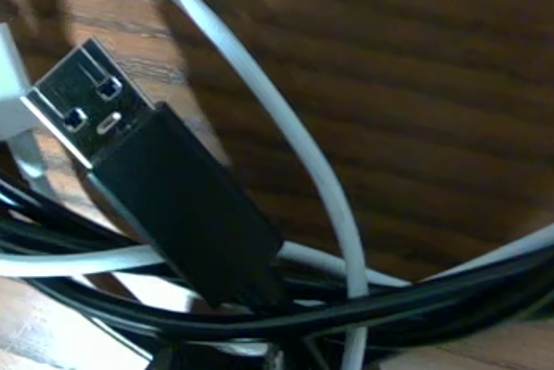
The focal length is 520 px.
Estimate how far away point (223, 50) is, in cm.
8.2
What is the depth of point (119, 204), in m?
0.07
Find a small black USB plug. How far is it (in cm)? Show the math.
Location: (156, 172)
Endpoints: (57, 65), (275, 304)
Size in the image = sqrt((275 - 57)**2 + (304 - 65)**2) = 323 px
True size ~ 4.9 cm
Depth = focal length * true size / size in the image = 520 * 4.9 / 323 = 7.9 cm
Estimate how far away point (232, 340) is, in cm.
8.4
